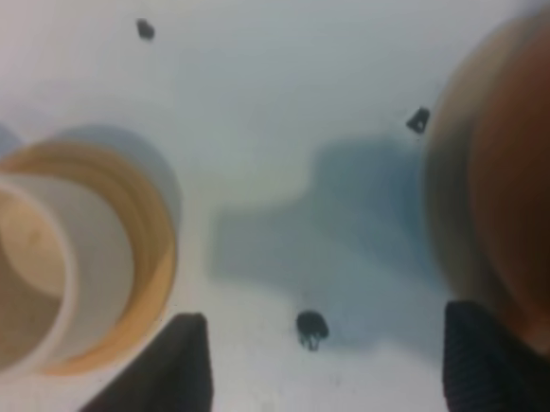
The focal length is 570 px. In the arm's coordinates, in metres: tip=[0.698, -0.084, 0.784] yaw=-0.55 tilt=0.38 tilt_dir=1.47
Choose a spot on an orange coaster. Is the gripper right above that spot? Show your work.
Orange coaster: pixel (93, 166)
Spot straight below the gripper: (340, 286)
Error right in the image ≈ -0.075 m
Error up in the image ≈ 0.035 m
Image right, in the arm's axes = (cos(yaw), sin(yaw)) = (cos(-0.55), sin(-0.55)) = (0.853, -0.523)
Image up, in the arm's axes = (-sin(yaw), cos(yaw)) = (0.523, 0.853)
Move = error right × image right + error up × image up = -0.075 × (0.853, -0.523) + 0.035 × (0.523, 0.853) = (-0.046, 0.069) m
Target = tip + move = (0.698, -0.084) + (-0.046, 0.069) = (0.652, -0.015) m
Length of the move = √((-0.046)² + 0.069²) = 0.083 m
Lined up (within 0.02 m)? 0.083 ≥ 0.02, so no
